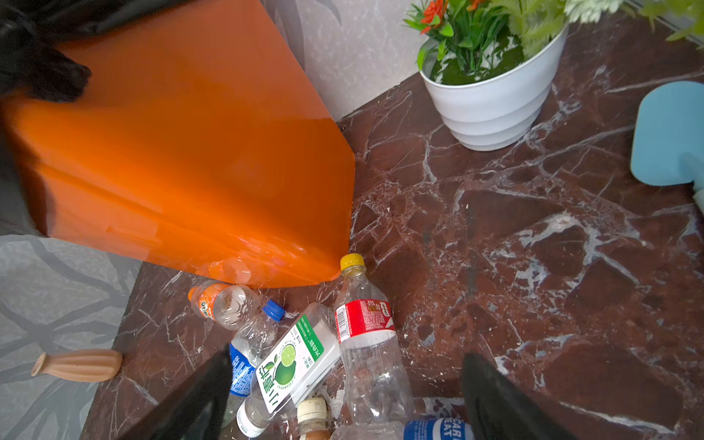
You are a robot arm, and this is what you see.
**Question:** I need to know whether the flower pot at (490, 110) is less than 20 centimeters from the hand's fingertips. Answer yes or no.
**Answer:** no

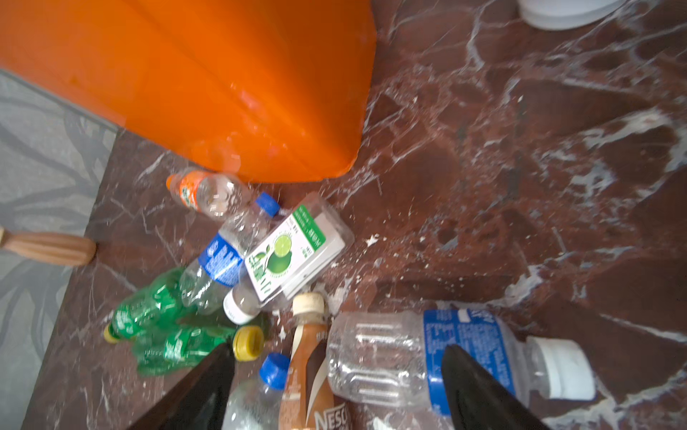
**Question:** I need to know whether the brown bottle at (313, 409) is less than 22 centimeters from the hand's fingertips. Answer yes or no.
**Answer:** yes

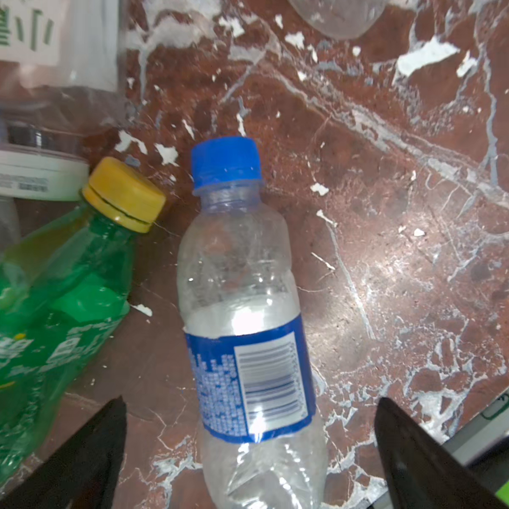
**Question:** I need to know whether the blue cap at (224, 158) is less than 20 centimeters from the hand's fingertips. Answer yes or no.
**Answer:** yes

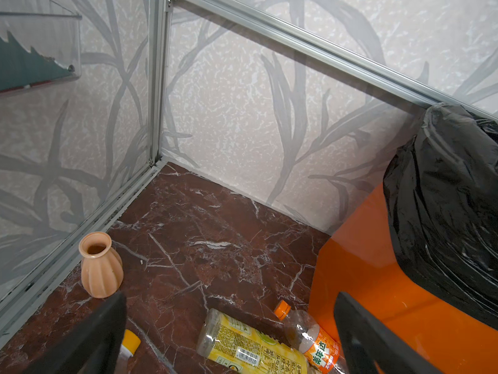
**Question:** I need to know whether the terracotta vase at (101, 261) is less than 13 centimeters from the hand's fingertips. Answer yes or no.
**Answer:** no

